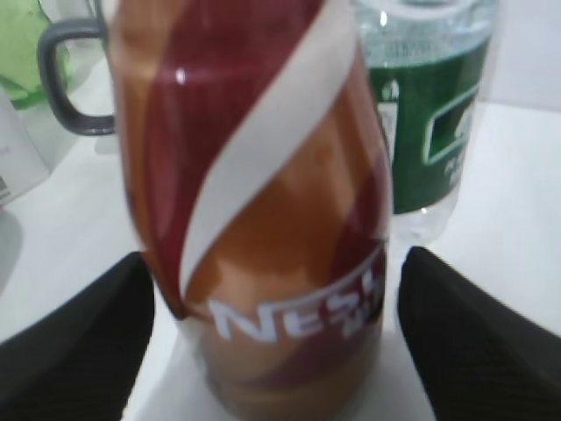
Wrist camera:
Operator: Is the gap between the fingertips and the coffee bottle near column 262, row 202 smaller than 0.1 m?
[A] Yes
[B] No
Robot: [A] Yes
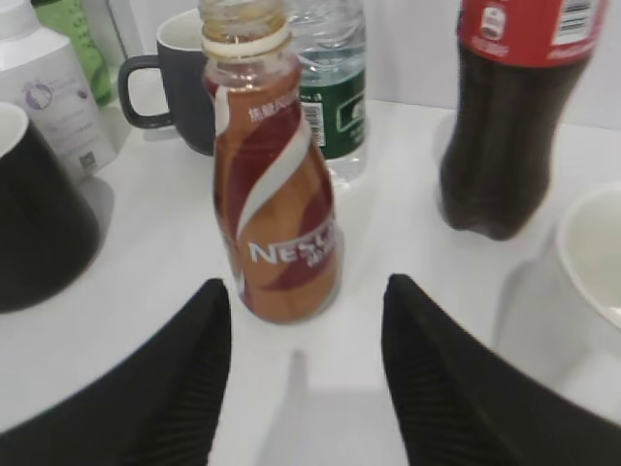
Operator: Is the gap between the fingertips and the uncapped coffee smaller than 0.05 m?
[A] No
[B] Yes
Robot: [A] No
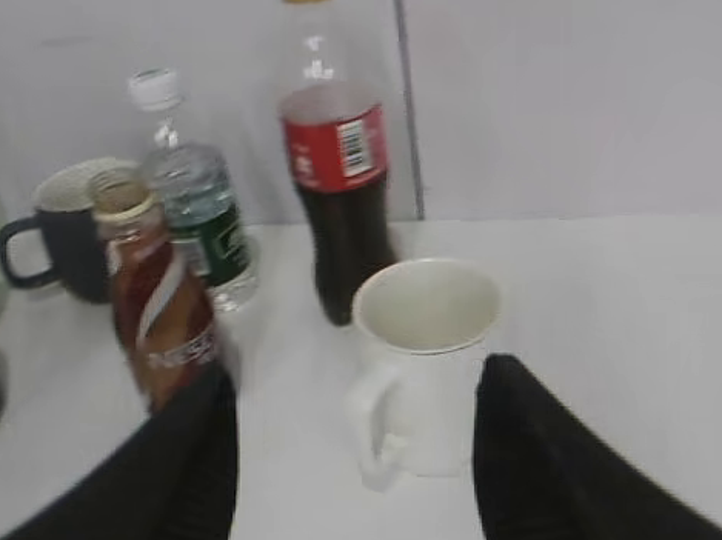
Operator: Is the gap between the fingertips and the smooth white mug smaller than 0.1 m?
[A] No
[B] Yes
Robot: [A] No
